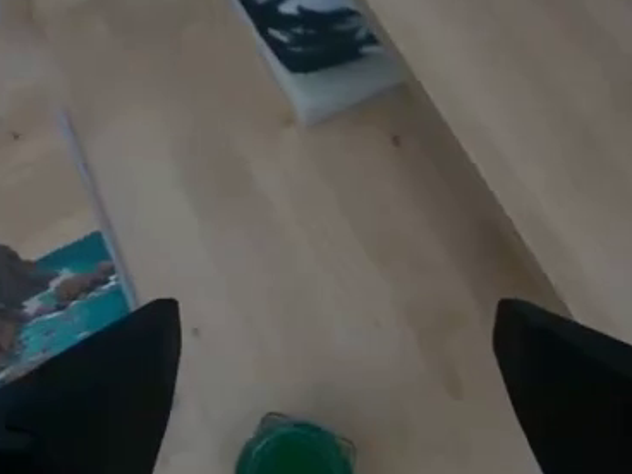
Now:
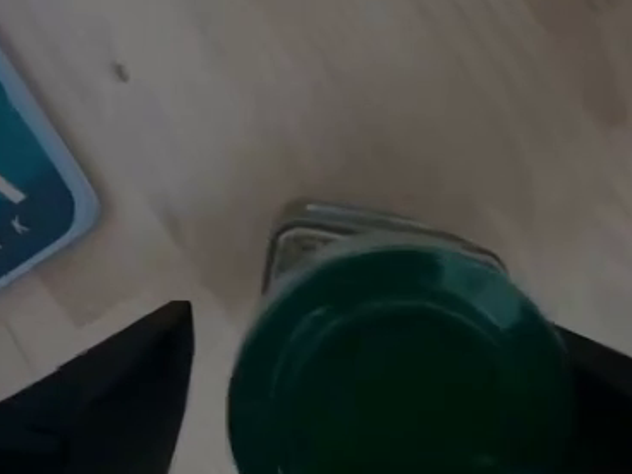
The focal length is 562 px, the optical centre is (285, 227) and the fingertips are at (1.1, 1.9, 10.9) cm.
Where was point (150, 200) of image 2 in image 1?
[198, 405]
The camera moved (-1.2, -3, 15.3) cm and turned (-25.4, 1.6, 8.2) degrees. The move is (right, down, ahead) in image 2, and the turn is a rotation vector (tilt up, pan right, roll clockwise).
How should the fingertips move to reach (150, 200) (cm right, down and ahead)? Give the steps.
Match in image 1: (198, 405)
Lens distortion: small
Corrected for the turn = (198, 405) rotated by (25.4, -1.6, -8.2) degrees = (193, 162)
Shift in x = 193 - 150 = 43 px
Pixels from centre = 193 - 285 = -92 px
Depth = (focal length * move right - pixels from centre * move ahead) / shift = (562 * (-1.2) - (-92) * 15.3) / 43 = (-674.4 - (-1407.6)) / 43 = 733.2 / 43 = 17.1 cm
Right of the camera = (x - centre x) * depth / focal length = (150 - 285) * 17.1 / 562 = -4.1 cm
Down from the camera = (y - centre y) * depth / focal length = (200 - 227) * 17.1 / 562 = -0.8 cm
From the fingertips = (right, down, depth) - fingertips = (-4.1, -0.8, 17.1) - (1.1, 1.9, 10.9) = (-5.2, -2.7, 6.2) cm
If I closed now, would that point be between the fingertips? no
